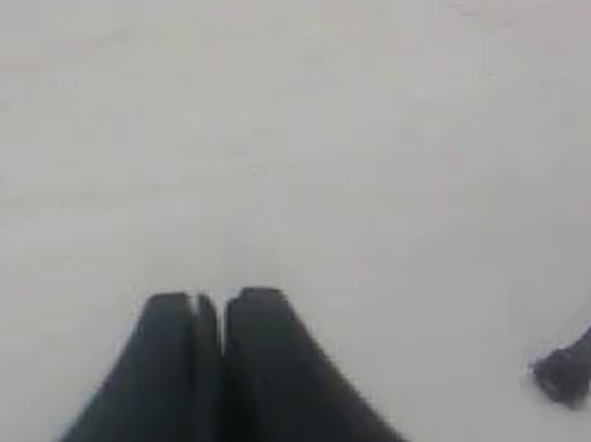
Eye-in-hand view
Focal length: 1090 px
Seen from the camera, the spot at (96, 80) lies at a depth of 52.9 centimetres.
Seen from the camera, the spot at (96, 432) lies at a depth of 8.6 centimetres.
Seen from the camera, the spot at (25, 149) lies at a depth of 48.6 centimetres.
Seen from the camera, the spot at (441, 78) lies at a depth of 50.6 centimetres.
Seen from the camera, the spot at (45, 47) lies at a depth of 55.9 centimetres.
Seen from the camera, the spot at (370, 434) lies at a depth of 8.7 centimetres.
